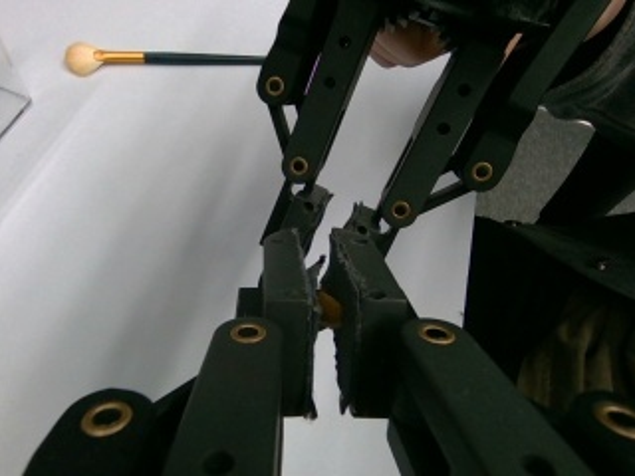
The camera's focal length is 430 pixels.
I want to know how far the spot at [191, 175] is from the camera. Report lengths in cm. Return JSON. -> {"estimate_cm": 27.8}
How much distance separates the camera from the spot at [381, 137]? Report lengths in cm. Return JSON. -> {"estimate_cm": 32.8}
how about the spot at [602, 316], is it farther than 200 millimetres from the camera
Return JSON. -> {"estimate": true}
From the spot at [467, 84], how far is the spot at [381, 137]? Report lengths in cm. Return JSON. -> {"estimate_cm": 21.2}
